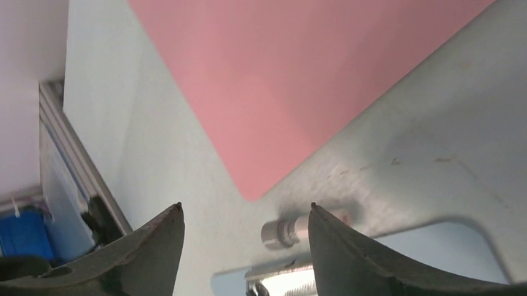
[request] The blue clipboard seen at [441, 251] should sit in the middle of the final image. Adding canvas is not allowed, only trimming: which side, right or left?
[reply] Left
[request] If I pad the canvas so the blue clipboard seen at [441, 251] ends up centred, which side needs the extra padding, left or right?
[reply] Right
